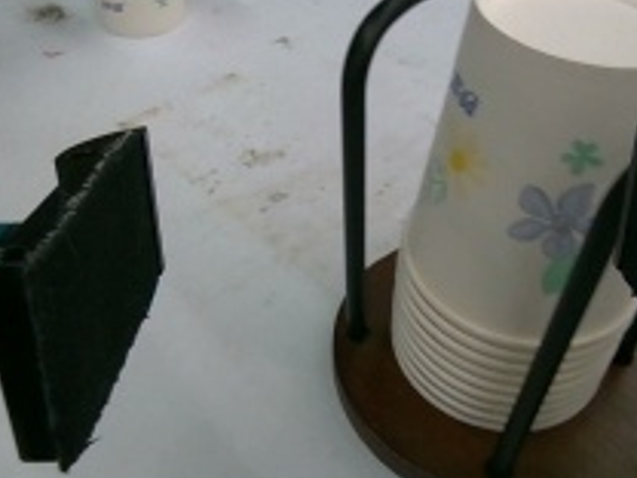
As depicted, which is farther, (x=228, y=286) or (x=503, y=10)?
(x=228, y=286)

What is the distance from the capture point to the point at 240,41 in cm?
40.3

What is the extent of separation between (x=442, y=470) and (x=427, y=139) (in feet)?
0.59

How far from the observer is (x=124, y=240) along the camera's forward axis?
0.10 meters

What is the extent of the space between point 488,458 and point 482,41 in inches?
4.90

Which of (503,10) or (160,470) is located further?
(160,470)

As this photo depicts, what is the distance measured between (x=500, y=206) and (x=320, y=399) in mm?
105

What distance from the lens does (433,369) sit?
203 mm

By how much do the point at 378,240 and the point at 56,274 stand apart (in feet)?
0.70

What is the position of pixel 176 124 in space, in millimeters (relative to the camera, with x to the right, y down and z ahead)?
(-73, -59, 342)

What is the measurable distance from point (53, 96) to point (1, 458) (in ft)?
0.69

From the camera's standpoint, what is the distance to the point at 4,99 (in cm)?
35.8

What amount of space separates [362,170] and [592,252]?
6.9 centimetres

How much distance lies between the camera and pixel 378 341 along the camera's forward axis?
0.23 metres

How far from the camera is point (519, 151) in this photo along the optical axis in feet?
0.47

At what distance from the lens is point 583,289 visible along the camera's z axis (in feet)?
0.45

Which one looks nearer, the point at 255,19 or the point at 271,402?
the point at 271,402

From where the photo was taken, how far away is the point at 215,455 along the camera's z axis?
0.21 metres

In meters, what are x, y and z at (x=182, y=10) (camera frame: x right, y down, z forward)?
(-0.085, -0.144, 0.415)

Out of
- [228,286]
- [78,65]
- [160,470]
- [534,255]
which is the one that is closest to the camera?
[534,255]

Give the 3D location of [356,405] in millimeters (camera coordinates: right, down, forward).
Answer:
(13, 53, 215)

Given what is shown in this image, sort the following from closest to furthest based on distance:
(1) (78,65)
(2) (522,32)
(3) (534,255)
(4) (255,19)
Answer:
1. (2) (522,32)
2. (3) (534,255)
3. (1) (78,65)
4. (4) (255,19)

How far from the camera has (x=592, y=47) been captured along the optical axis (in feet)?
0.43
